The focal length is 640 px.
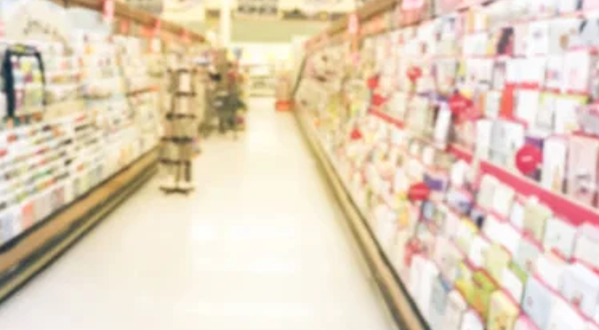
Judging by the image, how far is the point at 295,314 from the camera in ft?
12.7

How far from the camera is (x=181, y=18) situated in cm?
2139

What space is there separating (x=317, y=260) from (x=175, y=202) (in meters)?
2.42

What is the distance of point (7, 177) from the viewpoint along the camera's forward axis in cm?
408

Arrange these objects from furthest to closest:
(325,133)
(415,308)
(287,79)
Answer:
(287,79) → (325,133) → (415,308)

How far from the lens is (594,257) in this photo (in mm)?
1658

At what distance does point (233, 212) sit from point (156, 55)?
348 cm

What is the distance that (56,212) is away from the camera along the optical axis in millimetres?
5067

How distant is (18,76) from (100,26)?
2.13 m

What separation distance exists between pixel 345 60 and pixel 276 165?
248cm

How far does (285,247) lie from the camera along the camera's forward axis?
209 inches

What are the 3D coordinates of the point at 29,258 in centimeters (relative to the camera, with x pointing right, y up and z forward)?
(-183, -64, 420)

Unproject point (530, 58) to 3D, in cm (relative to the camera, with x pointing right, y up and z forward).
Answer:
(72, 33, 208)

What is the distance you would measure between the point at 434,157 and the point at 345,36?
16.7 ft

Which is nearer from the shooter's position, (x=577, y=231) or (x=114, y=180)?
(x=577, y=231)

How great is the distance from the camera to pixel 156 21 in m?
8.87

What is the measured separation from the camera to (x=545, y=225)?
1920mm

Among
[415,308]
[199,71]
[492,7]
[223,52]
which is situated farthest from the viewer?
[223,52]

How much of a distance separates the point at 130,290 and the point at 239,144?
7550 millimetres

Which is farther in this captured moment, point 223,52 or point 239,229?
point 223,52

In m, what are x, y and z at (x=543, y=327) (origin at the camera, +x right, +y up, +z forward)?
(0.70, -0.47, 1.90)

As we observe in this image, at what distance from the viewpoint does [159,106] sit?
9460 mm

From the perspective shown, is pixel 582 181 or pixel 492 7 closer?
pixel 582 181
